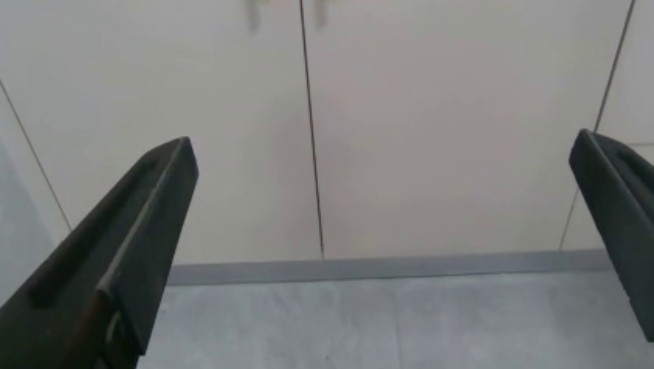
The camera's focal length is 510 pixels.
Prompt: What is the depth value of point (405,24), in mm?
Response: Roughly 616 mm

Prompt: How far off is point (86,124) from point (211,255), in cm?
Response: Roughly 29.7 cm

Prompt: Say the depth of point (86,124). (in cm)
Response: Roughly 70.7 cm

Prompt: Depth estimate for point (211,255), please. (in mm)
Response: Roughly 877 mm

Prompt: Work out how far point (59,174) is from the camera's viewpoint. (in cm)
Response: Roughly 76.0 cm

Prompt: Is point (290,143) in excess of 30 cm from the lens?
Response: Yes

